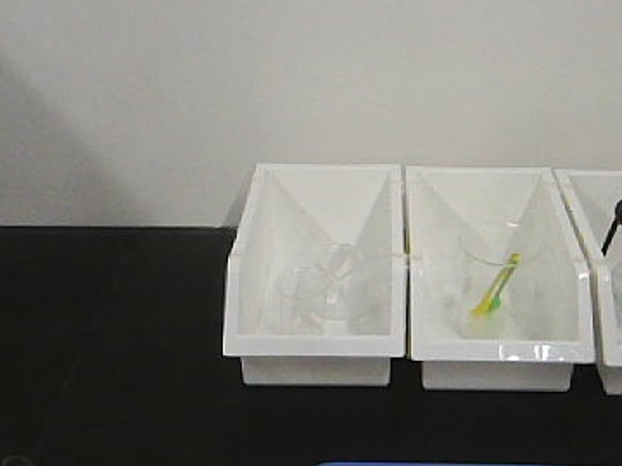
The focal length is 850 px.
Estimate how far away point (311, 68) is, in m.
0.922
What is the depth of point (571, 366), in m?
0.724
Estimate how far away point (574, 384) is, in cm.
74.9
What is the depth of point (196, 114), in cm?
94.2
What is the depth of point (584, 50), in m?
0.903
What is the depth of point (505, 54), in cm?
90.9
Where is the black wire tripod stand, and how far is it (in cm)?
(617, 223), 89.0 cm
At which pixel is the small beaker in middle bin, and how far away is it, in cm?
(484, 247), 90.5 cm
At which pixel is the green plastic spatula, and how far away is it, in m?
(493, 299), 0.831 m
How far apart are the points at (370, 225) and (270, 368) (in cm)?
22.4
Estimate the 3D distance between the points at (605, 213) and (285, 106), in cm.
36.4
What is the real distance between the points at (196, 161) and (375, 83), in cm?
22.5
